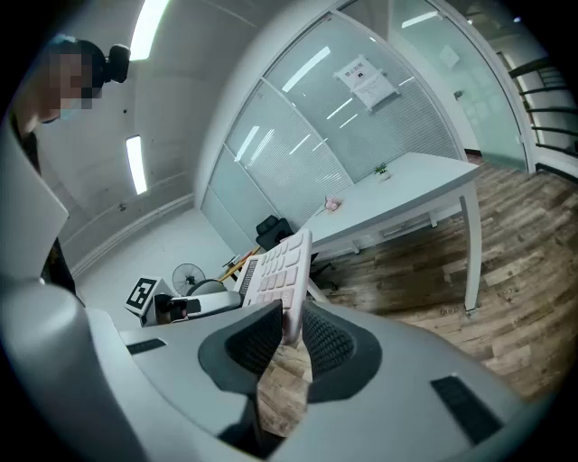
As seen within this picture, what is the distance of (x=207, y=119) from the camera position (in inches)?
68.80

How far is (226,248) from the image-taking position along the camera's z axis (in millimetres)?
3550

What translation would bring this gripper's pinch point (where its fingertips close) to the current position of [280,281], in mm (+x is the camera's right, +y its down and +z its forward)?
(-5, -4, 28)

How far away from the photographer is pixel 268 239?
6.035 feet

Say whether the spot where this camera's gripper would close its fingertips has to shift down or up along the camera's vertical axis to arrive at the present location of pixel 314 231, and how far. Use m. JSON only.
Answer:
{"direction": "up", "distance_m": 0.064}

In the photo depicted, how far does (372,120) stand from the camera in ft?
3.070

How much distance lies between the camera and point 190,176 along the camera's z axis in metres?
2.860

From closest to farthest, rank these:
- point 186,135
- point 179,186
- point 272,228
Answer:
point 272,228, point 186,135, point 179,186

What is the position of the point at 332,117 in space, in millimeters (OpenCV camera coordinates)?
(407, -1153, 1088)

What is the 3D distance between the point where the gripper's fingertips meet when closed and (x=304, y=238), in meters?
0.066

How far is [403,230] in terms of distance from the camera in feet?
4.210

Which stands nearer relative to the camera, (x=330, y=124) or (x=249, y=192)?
(x=330, y=124)

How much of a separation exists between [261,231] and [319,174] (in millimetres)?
1109

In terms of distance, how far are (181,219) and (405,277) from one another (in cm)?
467.8

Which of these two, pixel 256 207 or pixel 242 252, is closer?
pixel 256 207

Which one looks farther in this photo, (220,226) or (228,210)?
(220,226)

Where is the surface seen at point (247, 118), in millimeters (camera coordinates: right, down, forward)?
(-609, -1560, 1480)

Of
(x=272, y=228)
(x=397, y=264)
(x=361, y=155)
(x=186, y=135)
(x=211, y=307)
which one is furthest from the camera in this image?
(x=186, y=135)

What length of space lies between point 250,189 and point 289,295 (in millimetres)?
2227

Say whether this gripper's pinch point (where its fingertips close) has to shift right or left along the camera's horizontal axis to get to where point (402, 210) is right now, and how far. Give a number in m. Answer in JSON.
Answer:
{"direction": "right", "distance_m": 0.377}

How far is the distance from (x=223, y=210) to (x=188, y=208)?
5.197 ft

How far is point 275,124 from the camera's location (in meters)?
1.373

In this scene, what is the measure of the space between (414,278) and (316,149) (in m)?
1.523

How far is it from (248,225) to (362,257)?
80.78 inches

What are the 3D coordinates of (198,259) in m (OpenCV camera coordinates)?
(-2.456, 0.685, 3.141)

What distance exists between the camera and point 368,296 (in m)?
1.017

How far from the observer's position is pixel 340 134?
45.32 inches
